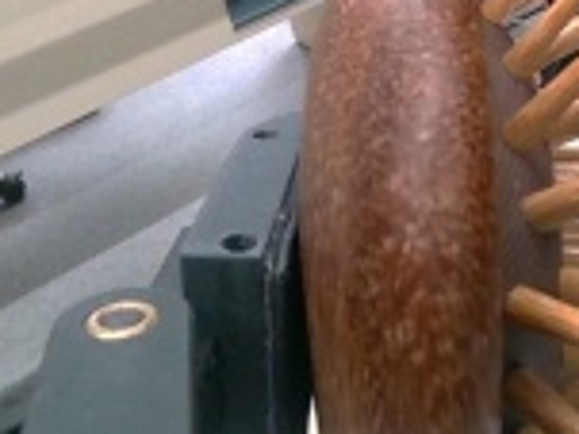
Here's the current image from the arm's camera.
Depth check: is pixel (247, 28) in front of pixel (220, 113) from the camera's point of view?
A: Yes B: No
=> A
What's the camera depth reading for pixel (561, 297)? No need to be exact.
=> 0.1 m
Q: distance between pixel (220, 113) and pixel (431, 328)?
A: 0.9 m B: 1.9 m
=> B
